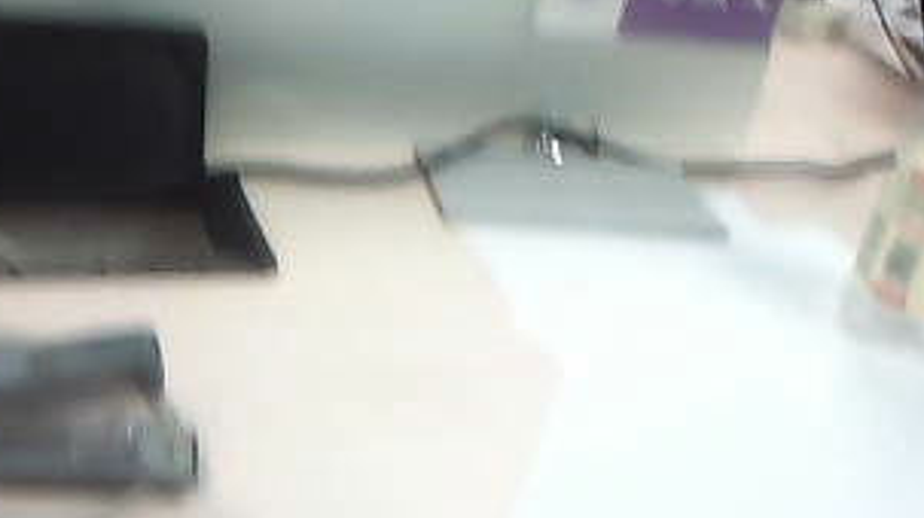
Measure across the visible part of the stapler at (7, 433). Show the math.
Actual size ~ 4.9 cm
Edge pixels: (7, 348), (7, 482)
Apparent size = 482 - 348 = 134 px
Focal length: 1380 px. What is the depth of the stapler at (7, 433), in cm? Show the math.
Depth = focal length * actual size / apparent size = 1380 * 4.9 / 134 = 50.5 cm
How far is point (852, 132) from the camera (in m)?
1.048
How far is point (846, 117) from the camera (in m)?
1.075
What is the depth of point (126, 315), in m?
0.632
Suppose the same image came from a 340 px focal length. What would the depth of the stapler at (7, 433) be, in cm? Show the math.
Depth = focal length * actual size / apparent size = 340 * 4.9 / 134 = 12.4 cm
